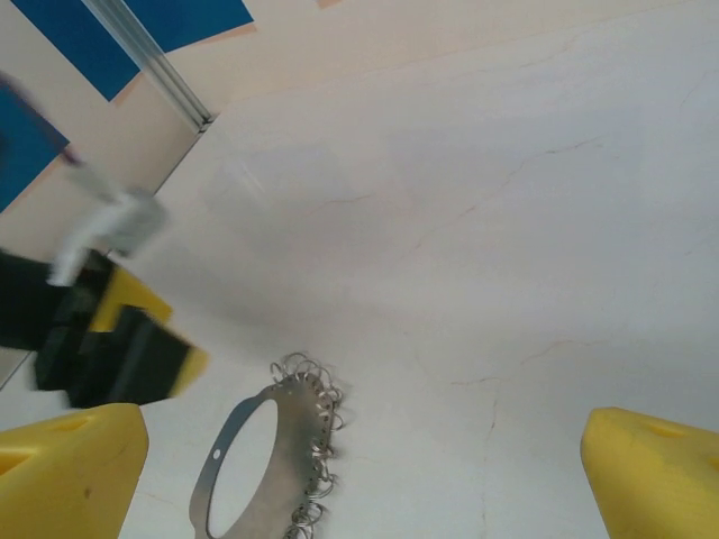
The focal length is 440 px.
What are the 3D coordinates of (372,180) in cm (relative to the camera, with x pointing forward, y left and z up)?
(53.0, -1.8, 10.7)

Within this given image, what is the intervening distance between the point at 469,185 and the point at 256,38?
19.93 inches

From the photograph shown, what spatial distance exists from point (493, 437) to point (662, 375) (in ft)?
0.370

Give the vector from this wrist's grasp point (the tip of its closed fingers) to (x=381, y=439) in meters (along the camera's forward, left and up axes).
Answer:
(0.238, -0.017, -0.094)

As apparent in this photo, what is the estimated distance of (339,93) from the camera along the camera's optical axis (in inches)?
27.79

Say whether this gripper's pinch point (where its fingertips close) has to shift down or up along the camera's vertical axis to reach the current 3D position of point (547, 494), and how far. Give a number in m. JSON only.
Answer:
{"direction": "down", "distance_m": 0.103}

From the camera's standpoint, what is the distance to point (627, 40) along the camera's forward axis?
48.1cm

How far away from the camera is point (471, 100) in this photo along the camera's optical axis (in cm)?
54.1

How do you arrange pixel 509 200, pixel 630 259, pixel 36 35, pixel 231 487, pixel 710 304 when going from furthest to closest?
pixel 36 35 > pixel 509 200 > pixel 231 487 > pixel 630 259 > pixel 710 304

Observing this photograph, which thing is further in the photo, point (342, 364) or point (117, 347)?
point (342, 364)

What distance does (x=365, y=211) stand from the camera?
0.500 metres

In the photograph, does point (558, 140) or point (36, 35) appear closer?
point (558, 140)

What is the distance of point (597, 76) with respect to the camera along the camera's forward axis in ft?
1.536

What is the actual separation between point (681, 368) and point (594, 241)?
116 mm

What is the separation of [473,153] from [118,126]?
68.7 cm

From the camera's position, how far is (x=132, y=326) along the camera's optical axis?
0.830 ft

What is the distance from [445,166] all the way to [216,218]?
340mm

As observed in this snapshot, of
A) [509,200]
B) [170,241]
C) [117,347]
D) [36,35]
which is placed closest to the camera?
[117,347]

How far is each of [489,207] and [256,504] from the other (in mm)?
329

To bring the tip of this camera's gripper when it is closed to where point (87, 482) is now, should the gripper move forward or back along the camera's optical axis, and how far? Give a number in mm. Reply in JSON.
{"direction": "back", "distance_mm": 18}

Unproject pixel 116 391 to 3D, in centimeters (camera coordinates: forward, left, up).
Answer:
(25.3, 13.9, -7.1)

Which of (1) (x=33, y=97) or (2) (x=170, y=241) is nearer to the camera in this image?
(2) (x=170, y=241)

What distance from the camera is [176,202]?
28.61 inches

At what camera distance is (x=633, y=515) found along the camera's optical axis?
78 millimetres

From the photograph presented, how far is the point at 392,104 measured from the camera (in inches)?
24.15

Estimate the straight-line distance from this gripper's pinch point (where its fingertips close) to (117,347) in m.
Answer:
0.209

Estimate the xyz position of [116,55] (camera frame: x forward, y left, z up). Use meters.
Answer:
(0.810, 0.447, 0.397)
